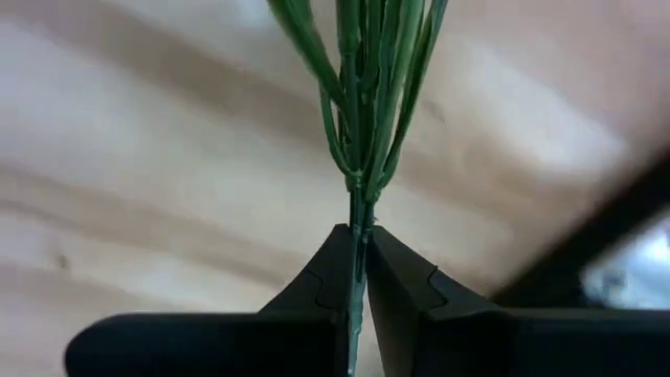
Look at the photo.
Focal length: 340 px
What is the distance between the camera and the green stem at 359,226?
10.2 cm
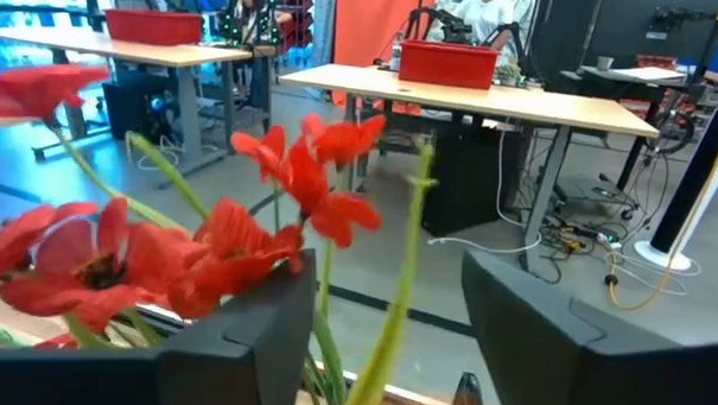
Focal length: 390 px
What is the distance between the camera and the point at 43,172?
260.7 cm
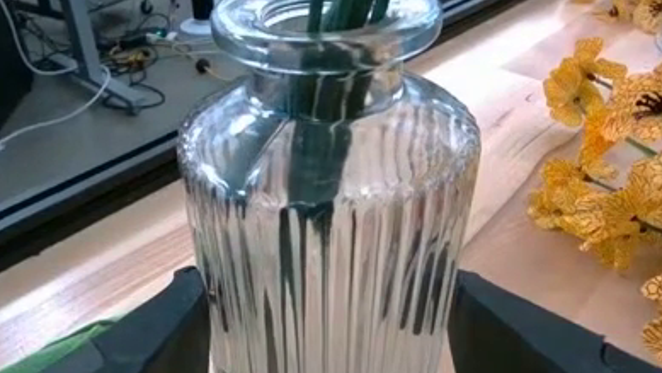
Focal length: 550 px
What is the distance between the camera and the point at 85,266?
22.5 cm
